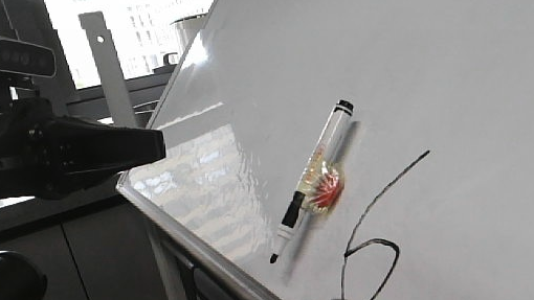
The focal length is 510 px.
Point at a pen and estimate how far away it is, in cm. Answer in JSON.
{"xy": [320, 184], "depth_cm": 39.3}
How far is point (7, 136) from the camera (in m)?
0.331
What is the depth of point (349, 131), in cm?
41.8
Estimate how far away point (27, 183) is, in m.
0.349
